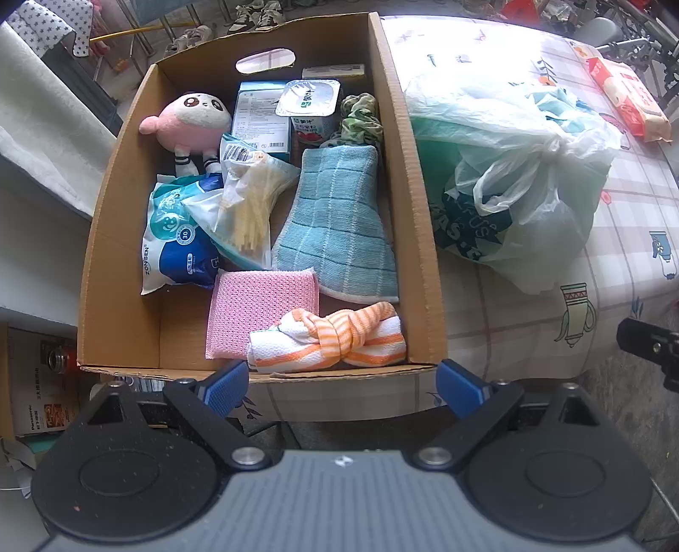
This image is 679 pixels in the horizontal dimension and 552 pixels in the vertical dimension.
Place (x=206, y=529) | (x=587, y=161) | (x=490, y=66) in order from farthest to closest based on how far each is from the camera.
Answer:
(x=490, y=66)
(x=587, y=161)
(x=206, y=529)

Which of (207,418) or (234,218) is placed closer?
(207,418)

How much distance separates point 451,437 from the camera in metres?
0.064

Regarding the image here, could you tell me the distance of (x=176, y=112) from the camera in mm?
282

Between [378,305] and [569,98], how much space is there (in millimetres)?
270

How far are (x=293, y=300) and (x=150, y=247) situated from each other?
16.0 cm

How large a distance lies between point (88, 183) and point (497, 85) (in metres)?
0.827

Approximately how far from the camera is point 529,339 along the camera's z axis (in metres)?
0.296

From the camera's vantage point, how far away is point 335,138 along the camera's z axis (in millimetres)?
316

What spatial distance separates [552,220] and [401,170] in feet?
0.414

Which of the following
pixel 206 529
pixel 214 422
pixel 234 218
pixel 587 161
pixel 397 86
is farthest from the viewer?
pixel 234 218

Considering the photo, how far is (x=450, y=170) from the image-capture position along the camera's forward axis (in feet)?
0.808

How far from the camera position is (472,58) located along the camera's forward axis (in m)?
0.381

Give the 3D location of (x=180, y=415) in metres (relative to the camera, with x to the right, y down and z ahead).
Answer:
(-0.043, 0.034, 0.073)

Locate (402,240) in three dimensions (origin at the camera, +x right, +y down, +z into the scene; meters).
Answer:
(0.050, -0.040, 0.252)

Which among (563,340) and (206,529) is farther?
(563,340)

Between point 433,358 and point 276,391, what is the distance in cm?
18.1

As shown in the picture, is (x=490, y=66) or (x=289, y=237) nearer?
(x=289, y=237)

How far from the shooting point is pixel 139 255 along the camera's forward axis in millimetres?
289

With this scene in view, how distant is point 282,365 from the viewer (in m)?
0.236

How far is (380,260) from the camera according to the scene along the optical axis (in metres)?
0.280

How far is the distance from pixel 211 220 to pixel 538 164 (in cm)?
28.8

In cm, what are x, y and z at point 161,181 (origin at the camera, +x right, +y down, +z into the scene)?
(-20.8, -12.5, 31.0)
